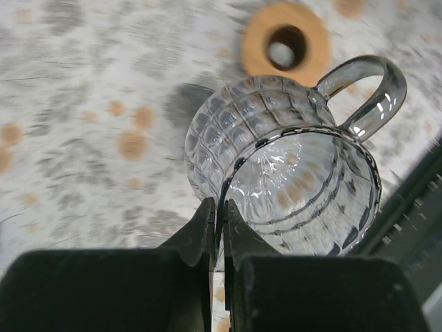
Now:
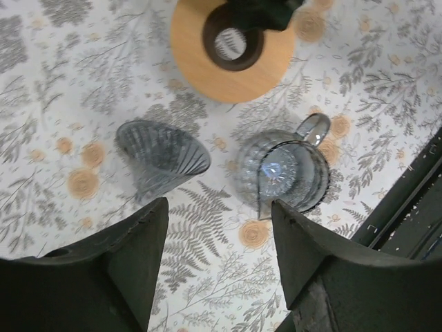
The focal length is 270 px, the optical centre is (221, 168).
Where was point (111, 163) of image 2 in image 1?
[160, 126]
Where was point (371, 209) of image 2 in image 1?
[399, 177]
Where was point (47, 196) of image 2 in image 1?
[97, 156]
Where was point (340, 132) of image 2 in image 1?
hidden
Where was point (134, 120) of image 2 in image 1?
[183, 85]
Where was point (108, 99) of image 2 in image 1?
[159, 65]
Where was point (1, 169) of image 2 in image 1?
[54, 128]
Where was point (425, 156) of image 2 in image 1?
out of view
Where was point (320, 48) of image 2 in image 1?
[358, 24]
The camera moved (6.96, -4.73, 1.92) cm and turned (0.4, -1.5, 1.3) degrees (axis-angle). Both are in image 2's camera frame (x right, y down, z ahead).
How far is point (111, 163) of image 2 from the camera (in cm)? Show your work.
Match in image 1: (160, 126)
Lens distortion: small
Without the rotation = (160, 126) rotated by (-0.4, 1.5, -1.3) degrees = (167, 129)
Shift in x = 167 − 111 = 56 px
Pixels from centre = 167 − 221 = -54 px
Depth = (focal length × move right − pixels from centre × move ahead) ÷ shift = (270 × 6.96 − (-54) × 1.92) ÷ 56 = (1879.2 − (-103.68)) ÷ 56 = 1982.88 ÷ 56 = 35.4 cm
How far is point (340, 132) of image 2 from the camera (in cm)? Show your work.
Match in image 1: hidden, so can't triangulate
Depth ≈ 36.9 cm
